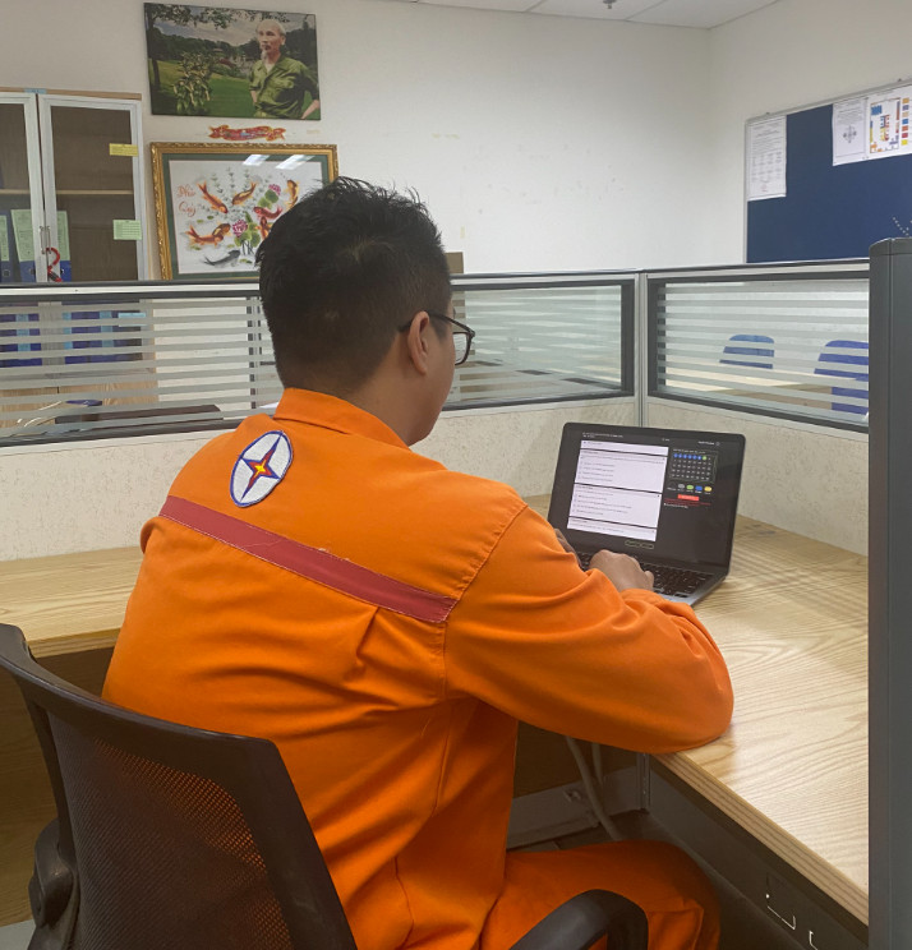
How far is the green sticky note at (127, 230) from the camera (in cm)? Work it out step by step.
Opposite edges: (112, 230), (142, 230)
Real span ≈ 13.9 cm
Apparent span = 142 − 112 = 30 px
Focal length ≈ 950 px
Distance = focal length × real span ÷ apparent span = 950 × 13.9 ÷ 30 = 440.2 cm
